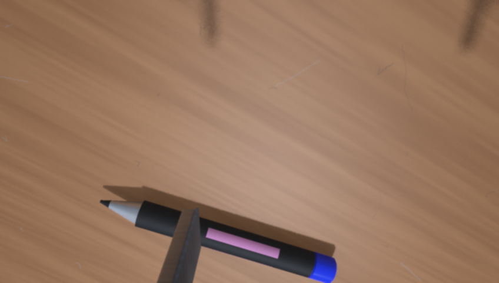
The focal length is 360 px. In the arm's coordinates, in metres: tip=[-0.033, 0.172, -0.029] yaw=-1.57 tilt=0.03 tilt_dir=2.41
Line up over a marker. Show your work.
Marker: pixel (230, 240)
Where the gripper would land: (327, 135)
Offset right in the image: about -0.045 m
Offset up in the image: about -0.054 m
Image right, in the arm's axes = (cos(yaw), sin(yaw)) = (cos(-1.57), sin(-1.57)) = (0.001, -1.000)
Image up, in the arm's axes = (-sin(yaw), cos(yaw)) = (1.000, 0.001)
Move = offset right * image right + offset up * image up = -0.045 * (0.001, -1.000) + (-0.054) * (1.000, 0.001) = (-0.054, 0.045) m
Target = tip + move = (-0.033, 0.172) + (-0.054, 0.045) = (-0.087, 0.217) m
Length of the move = sqrt((-0.054)^2 + 0.045^2) = 0.070 m
Lined up to begin with (within 0.02 m)? 0.070 >= 0.02, so no
